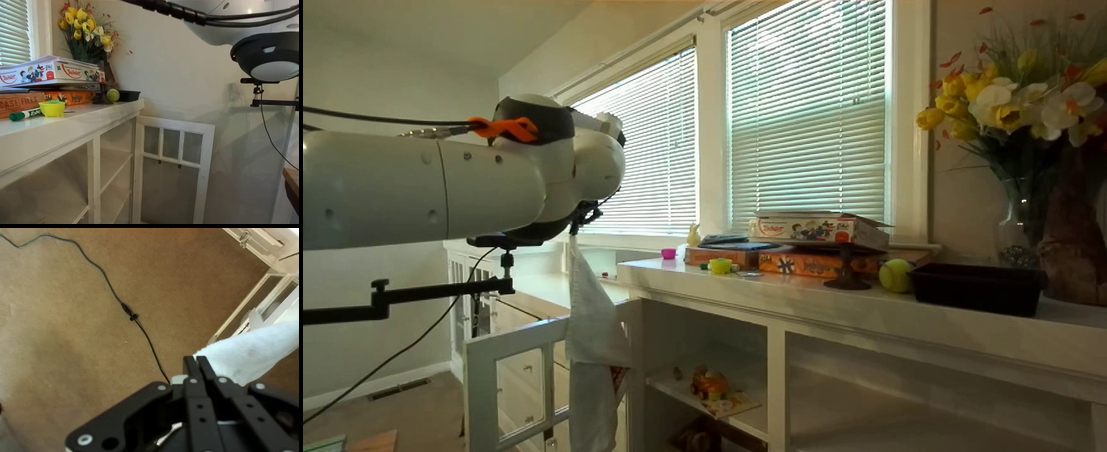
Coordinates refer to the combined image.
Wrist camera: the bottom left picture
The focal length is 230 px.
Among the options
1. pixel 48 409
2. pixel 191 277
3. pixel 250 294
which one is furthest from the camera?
pixel 48 409

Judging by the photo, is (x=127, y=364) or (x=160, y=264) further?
(x=127, y=364)

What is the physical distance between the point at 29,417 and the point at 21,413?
10.1 centimetres

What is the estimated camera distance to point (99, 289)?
1.541 m

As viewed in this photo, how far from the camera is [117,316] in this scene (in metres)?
1.544

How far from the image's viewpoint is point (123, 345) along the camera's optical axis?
1.584 meters

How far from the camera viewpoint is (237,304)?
4.059 feet

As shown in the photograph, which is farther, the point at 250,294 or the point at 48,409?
the point at 48,409

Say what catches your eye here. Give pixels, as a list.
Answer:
- door [262,295]
- dark cable [104,273]
- towel [250,349]

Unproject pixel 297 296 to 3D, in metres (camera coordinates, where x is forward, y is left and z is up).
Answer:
(0.317, -0.208, 0.061)

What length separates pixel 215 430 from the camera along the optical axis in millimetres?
81

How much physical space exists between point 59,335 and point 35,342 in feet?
0.877

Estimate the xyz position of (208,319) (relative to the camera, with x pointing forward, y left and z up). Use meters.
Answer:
(1.323, -0.345, 0.119)

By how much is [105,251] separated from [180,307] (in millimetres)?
593

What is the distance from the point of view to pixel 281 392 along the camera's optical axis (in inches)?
4.45

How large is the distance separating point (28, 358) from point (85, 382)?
0.569m

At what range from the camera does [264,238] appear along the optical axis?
0.675 meters

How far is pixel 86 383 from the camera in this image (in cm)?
179.1
